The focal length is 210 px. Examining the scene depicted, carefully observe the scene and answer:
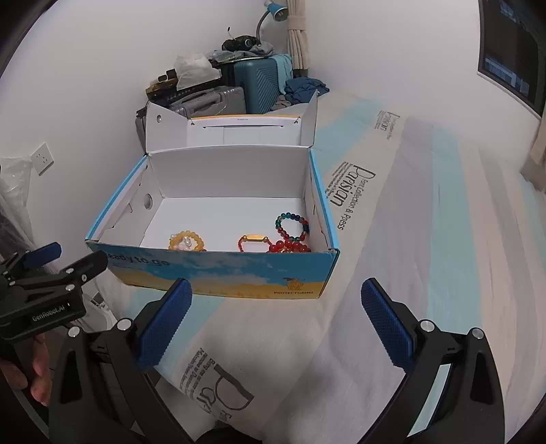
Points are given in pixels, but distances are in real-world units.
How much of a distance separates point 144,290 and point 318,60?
133.5 centimetres

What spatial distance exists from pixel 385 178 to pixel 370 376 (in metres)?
0.481

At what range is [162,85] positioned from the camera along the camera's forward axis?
60.7 cm

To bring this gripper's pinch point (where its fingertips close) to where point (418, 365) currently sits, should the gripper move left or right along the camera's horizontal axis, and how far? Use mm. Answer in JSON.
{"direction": "right", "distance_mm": 43}

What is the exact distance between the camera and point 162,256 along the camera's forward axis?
21.5 centimetres

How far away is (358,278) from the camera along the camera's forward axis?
310mm

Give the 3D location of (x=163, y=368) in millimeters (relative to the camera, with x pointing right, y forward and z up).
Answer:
(-170, 221, -215)

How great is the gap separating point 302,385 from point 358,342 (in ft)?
0.310

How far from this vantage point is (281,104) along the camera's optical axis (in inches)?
38.11

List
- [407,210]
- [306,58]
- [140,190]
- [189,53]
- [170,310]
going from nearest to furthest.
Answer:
1. [170,310]
2. [140,190]
3. [407,210]
4. [189,53]
5. [306,58]

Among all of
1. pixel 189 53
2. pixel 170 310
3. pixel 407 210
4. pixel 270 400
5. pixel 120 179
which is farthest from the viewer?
pixel 120 179

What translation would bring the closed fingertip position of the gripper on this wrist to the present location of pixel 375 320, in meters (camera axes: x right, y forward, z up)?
(0.047, -0.041, -0.012)

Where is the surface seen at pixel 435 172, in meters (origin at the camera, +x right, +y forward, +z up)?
(0.536, 0.556, 0.171)

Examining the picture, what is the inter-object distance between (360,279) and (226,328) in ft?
0.710

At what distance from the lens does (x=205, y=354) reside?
0.753 ft

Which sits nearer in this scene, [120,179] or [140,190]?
[140,190]

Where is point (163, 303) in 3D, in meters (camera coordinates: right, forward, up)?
(-0.051, 0.078, -0.036)

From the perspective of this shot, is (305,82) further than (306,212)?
Yes

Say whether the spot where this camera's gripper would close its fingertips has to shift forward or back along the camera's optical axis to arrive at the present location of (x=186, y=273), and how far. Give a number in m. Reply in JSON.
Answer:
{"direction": "forward", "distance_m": 0.113}

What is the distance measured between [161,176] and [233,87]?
62.6 centimetres

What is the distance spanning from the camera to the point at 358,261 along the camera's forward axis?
332mm

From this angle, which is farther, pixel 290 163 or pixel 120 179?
pixel 120 179

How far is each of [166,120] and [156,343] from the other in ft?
1.706

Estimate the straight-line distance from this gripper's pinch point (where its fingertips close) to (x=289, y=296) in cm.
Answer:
17.1

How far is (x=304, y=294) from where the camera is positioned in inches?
11.08

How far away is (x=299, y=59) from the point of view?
2.939 feet

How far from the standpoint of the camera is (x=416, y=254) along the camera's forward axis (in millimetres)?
339
